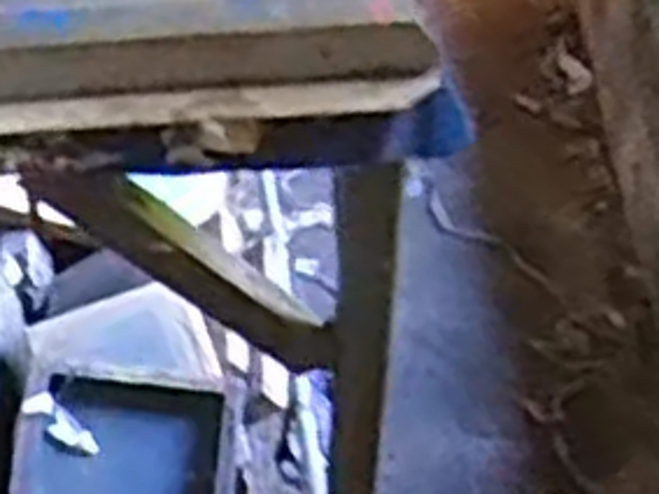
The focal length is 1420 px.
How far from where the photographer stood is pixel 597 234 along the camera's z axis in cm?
193.9

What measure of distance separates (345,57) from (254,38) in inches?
2.22

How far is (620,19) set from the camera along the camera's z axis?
2149mm

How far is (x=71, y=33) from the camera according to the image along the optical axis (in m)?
0.893

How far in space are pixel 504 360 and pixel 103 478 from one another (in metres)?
0.556

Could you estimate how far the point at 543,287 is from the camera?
189.9 cm

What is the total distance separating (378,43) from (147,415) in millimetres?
787

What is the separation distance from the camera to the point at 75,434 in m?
1.542

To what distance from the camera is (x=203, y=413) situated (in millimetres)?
1565

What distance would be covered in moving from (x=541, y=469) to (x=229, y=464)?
40.5cm

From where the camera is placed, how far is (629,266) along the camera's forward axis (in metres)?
1.859

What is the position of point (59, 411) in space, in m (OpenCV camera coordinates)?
(-0.297, 0.181, 1.544)

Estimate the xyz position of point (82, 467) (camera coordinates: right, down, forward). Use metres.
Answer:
(-0.270, 0.241, 1.536)

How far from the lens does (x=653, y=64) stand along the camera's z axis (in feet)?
6.579

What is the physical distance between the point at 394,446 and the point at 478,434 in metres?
0.108

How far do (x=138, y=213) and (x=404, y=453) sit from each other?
806 millimetres

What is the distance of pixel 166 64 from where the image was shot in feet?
2.817

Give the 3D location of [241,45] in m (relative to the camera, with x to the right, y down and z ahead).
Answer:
(-0.054, -0.123, 0.864)
